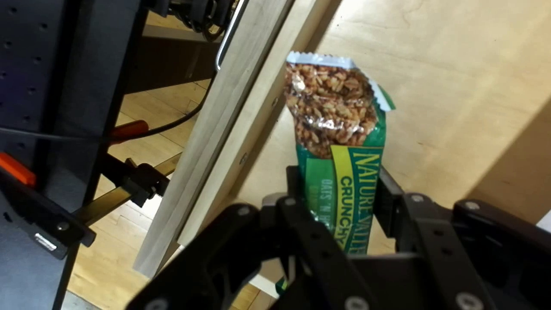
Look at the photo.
Operator: Depth to the green-and-brown plastic-wrapped granola bar at pixel column 338, row 112, please. Give it in cm. Use a full sentence.
Robot: From the viewpoint of this photo, the green-and-brown plastic-wrapped granola bar at pixel column 338, row 112 is 13.5 cm away.
Operator: How far away from the viewer does the pulled-out pale wooden drawer at pixel column 456, row 108 sit, in cm? Use a full sentence.
Robot: The pulled-out pale wooden drawer at pixel column 456, row 108 has a depth from the camera of 28.1 cm.
Operator: please estimate depth for the surface at column 354, row 172
Give it in cm. Use a full sentence.
Robot: The photo places the surface at column 354, row 172 at a depth of 14.0 cm.
Operator: closest to cam between the surface at column 141, row 236 and the surface at column 529, row 154? Use a full sentence.
Robot: Comparing the surface at column 141, row 236 with the surface at column 529, row 154, the nearer to the camera is the surface at column 529, row 154.
Operator: Does the surface at column 1, row 247 lie beyond 20 cm of the camera? (Y/N)
Robot: Y
